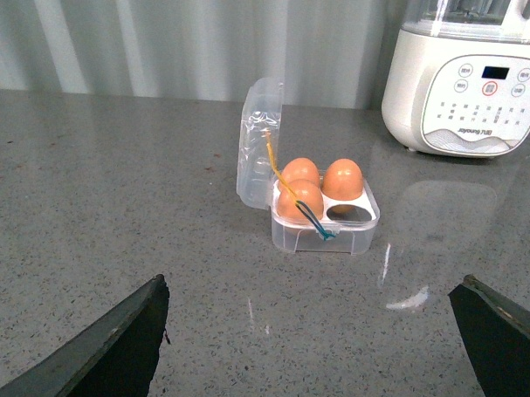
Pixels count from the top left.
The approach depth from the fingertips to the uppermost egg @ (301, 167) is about 0.247 m.
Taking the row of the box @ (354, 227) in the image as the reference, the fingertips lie below it.
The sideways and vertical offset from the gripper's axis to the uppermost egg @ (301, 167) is 0.014 m to the right and 0.064 m down.
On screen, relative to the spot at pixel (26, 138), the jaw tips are lower.
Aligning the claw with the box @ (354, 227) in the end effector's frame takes 0.058 m to the right and 0.095 m down.
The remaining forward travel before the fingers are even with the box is 0.185 m.
